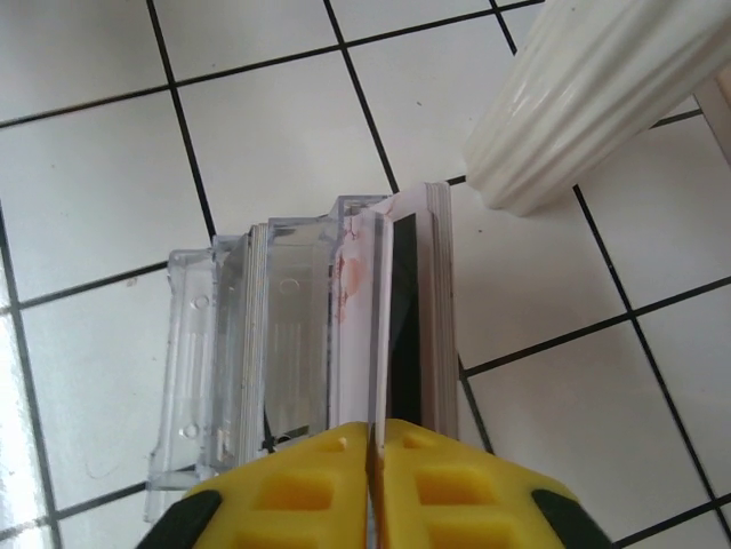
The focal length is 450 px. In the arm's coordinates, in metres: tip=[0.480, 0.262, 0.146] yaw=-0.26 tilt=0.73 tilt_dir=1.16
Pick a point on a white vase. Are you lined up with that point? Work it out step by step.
White vase: at (602, 68)
Where the gripper would land if it went straight down: (340, 419)
Offset right in the image ≈ 0.074 m
Offset up in the image ≈ 0.106 m
Image right, in the arm's axes = (cos(yaw), sin(yaw)) = (cos(-0.26), sin(-0.26)) = (0.966, -0.257)
Image up, in the arm's axes = (-sin(yaw), cos(yaw)) = (0.257, 0.966)
Move = offset right × image right + offset up × image up = 0.074 × (0.966, -0.257) + 0.106 × (0.257, 0.966) = (0.099, 0.083) m
Goal = tip + move = (0.480, 0.262) + (0.099, 0.083) = (0.579, 0.345) m
Length of the move = √(0.099² + 0.083²) = 0.129 m
Lined up (within 0.02 m)? 0.129 ≥ 0.02, so no
